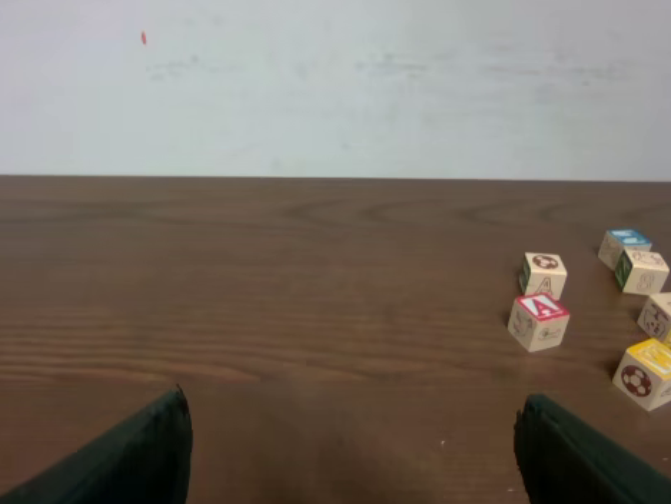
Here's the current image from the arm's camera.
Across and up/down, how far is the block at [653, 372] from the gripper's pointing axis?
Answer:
right 7.5in, down 4.9in
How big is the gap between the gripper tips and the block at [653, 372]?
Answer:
10.9in
